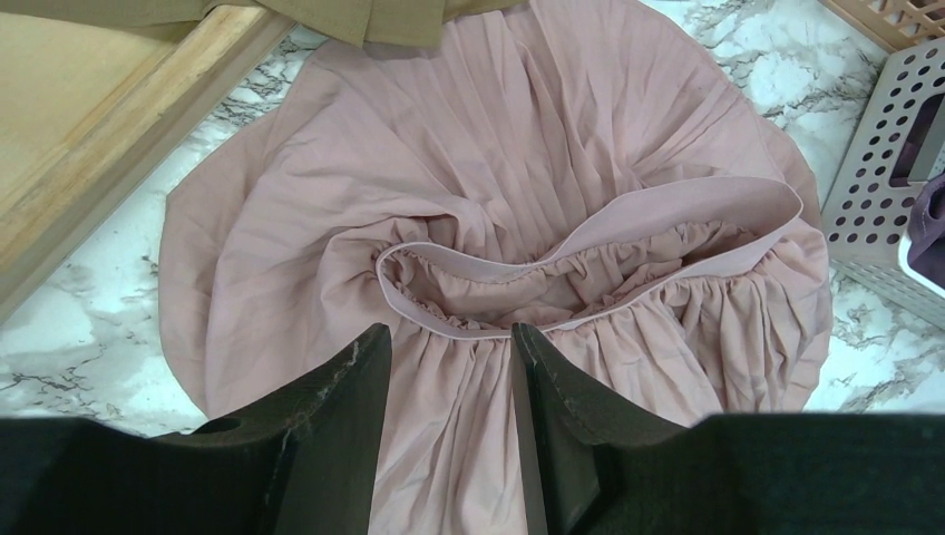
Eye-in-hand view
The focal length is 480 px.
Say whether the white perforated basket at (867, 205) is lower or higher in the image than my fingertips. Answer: higher
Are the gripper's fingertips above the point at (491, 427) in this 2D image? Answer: yep
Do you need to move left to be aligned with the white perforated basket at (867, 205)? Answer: nope
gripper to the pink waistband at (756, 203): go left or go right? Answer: right
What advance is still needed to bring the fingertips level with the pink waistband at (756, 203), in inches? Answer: 5.4 inches
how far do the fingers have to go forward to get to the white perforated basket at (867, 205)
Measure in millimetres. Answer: 204 millimetres
